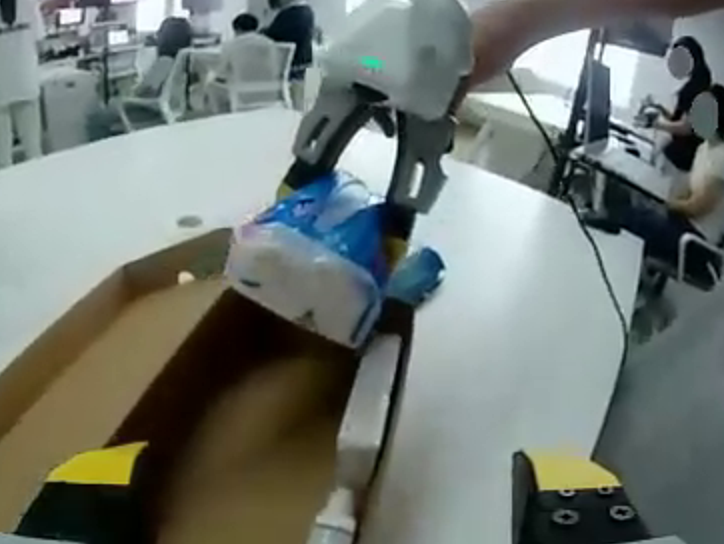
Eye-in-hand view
The camera is separated from the white table at (67, 213) by 0.581 metres.
The distance from the open cardboard shoe box at (67, 393) to the white table at (67, 213) is 0.454 metres.
The estimated distance from pixel (29, 121) to pixel (465, 473) is 2.927 metres.
Measured from the camera, the open cardboard shoe box at (67, 393) is 0.266 metres away.
The z-distance from the camera to pixel (281, 329) is 0.385 metres.
